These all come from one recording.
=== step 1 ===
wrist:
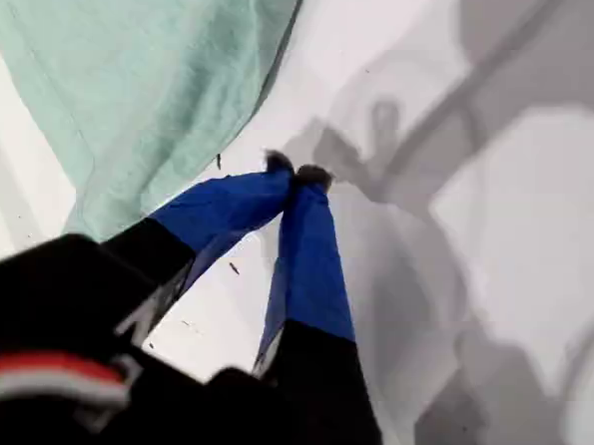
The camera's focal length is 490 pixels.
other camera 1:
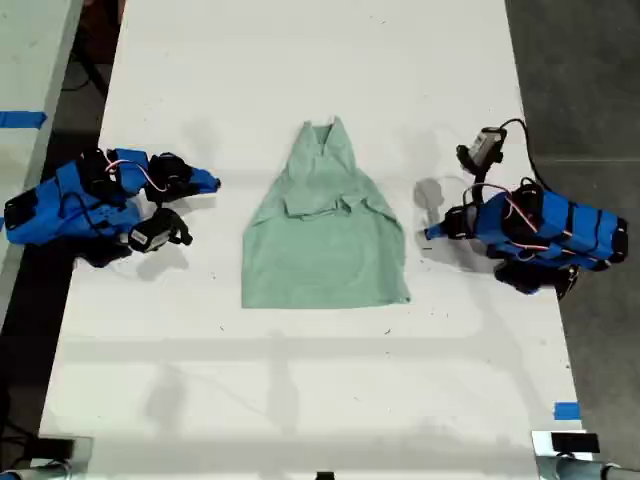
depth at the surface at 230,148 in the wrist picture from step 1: 21 centimetres
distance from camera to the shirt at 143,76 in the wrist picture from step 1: 22 centimetres
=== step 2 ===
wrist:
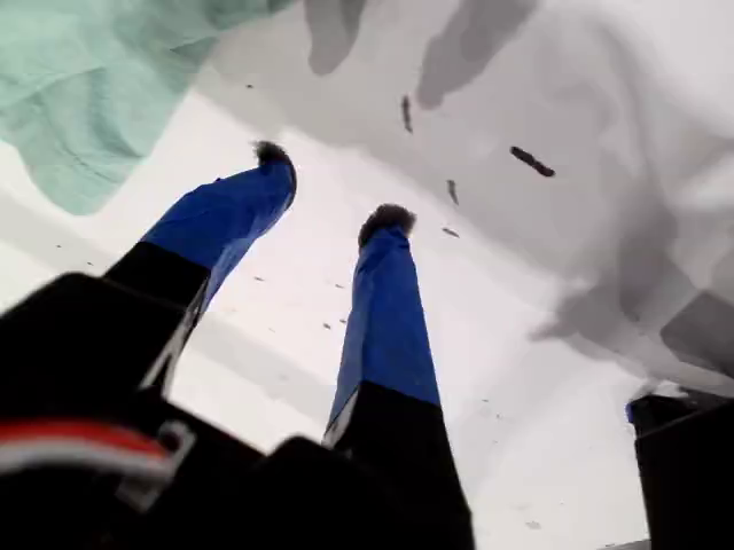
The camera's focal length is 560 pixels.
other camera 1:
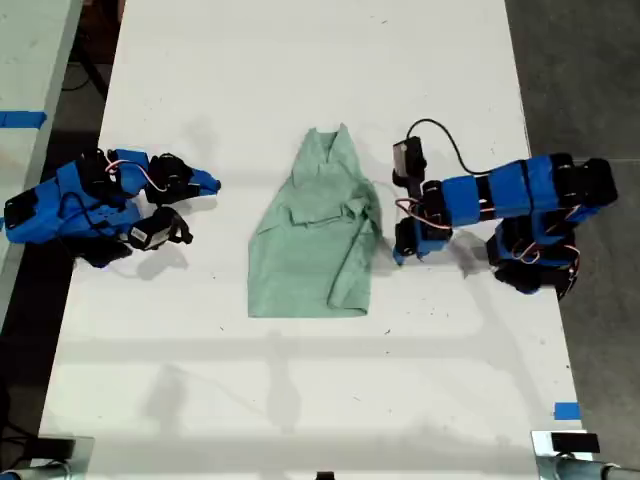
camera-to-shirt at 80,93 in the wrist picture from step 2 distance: 20 centimetres
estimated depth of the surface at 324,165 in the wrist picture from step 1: 18 centimetres
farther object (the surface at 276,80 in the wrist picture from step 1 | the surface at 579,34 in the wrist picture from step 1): The surface at 276,80 in the wrist picture from step 1
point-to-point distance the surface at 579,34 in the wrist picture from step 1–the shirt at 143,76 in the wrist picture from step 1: 17 centimetres
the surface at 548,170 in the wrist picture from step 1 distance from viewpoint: 14 centimetres
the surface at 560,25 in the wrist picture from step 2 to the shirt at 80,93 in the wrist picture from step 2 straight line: 16 centimetres
